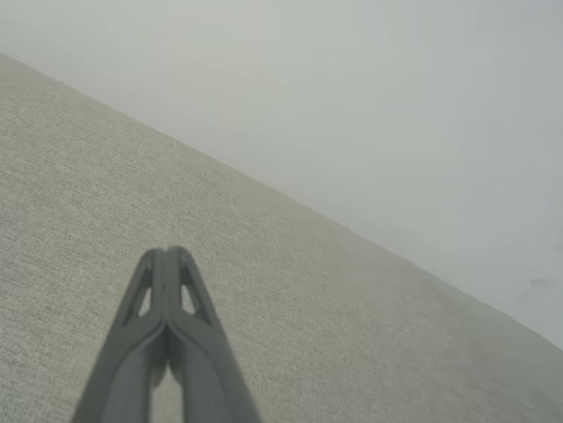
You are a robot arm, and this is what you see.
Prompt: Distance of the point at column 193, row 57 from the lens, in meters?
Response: approximately 0.605 meters

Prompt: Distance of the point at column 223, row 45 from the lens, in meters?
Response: approximately 0.602 meters

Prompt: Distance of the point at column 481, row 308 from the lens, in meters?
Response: approximately 0.582 meters

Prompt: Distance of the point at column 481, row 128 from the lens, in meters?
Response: approximately 0.714 meters

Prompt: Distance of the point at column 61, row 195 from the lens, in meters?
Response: approximately 0.263 meters

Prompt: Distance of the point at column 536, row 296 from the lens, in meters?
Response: approximately 0.906 meters

